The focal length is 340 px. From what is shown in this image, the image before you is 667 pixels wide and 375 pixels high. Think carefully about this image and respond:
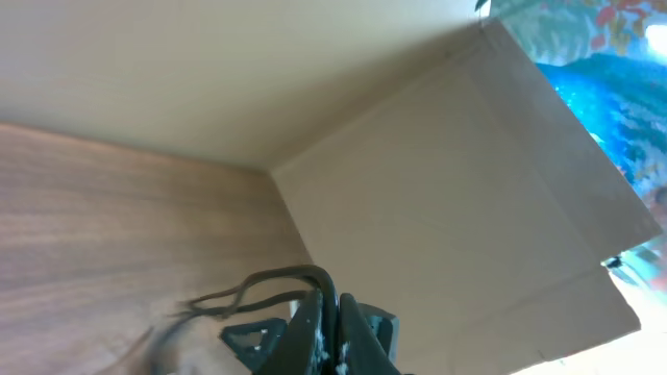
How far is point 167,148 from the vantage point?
695 millimetres

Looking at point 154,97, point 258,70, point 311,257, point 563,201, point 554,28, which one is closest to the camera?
point 154,97

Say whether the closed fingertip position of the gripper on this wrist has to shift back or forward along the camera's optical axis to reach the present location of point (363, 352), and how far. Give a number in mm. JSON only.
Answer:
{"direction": "back", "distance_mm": 35}

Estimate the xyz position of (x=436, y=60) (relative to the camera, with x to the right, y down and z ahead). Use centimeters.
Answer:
(26.9, -33.6, 89.0)

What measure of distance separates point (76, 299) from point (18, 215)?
124 millimetres

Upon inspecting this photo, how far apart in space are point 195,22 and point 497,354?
925 mm

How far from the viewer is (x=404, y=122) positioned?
3.041ft

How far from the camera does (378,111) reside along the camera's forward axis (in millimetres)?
957

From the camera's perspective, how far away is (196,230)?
0.656 metres

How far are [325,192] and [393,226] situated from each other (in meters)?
0.226

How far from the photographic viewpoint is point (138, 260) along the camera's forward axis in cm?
51.4

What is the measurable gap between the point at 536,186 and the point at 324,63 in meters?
0.564

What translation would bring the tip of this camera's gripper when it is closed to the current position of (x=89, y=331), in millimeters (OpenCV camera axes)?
(-297, 141, 311)

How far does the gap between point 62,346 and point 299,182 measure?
72.5 cm

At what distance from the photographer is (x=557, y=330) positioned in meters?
0.762

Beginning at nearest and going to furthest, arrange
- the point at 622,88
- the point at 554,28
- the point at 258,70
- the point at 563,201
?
the point at 258,70 < the point at 563,201 < the point at 622,88 < the point at 554,28

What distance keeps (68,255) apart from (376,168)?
27.95 inches

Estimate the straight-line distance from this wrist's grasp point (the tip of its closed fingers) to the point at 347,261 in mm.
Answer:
889

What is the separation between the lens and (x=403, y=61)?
845mm

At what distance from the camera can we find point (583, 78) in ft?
6.286

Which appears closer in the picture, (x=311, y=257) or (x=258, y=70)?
(x=258, y=70)

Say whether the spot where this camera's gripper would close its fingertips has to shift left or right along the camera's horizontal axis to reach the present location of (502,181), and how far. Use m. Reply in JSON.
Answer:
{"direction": "right", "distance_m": 0.410}

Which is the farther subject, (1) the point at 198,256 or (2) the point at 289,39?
(1) the point at 198,256

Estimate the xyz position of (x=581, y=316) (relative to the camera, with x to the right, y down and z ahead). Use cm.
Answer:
(55.0, 28.5, 74.5)

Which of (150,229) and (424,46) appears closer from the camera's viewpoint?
(150,229)

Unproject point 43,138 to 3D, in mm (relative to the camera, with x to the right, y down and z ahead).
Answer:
(-423, -73, 486)

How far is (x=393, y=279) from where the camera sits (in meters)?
0.911
